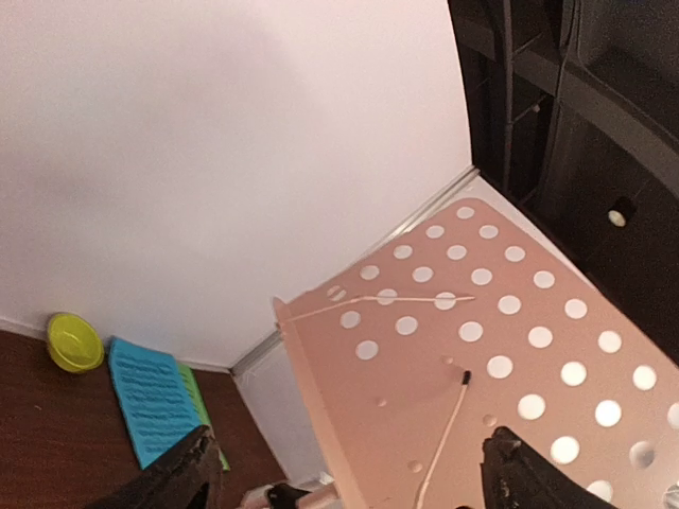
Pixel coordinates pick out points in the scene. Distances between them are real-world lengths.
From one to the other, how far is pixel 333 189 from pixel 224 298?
34.7 cm

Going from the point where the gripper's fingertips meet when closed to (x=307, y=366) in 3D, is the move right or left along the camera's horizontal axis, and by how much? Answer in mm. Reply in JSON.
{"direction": "left", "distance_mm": 39}

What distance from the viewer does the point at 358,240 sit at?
942 mm

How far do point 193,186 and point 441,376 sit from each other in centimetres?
46.9

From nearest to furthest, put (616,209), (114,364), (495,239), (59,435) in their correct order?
1. (495,239)
2. (59,435)
3. (114,364)
4. (616,209)

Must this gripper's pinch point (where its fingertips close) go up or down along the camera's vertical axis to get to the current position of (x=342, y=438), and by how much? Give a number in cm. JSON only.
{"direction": "down", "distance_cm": 8.5}

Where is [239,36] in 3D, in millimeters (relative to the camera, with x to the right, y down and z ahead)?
(-146, -305, 394)

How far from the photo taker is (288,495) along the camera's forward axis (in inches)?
11.98

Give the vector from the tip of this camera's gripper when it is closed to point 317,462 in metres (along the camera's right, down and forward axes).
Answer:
(-0.087, 0.486, 0.779)

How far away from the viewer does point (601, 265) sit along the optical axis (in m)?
3.032

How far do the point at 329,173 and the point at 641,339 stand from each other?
23.65 inches

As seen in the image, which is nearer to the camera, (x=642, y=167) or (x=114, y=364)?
(x=114, y=364)

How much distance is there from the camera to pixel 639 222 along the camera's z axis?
90.39 inches

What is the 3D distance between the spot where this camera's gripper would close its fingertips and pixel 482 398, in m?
0.187

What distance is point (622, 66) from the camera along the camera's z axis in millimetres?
1634

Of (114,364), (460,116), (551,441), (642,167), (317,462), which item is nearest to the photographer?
(551,441)

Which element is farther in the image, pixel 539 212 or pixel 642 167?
pixel 539 212

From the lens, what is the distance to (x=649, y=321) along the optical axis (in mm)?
2621

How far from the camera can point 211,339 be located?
0.865 meters

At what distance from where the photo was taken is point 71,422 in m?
0.422

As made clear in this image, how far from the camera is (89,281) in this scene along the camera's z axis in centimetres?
50.8

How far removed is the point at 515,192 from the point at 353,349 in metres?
3.669

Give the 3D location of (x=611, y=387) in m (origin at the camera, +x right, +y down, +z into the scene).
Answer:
(0.208, 0.096, 0.219)

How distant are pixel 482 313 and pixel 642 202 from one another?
2.965 metres

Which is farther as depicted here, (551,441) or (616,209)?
(616,209)

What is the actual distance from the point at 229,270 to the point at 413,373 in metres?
0.547

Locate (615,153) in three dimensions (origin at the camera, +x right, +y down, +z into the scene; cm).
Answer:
(210.7, -88.8, 218.5)
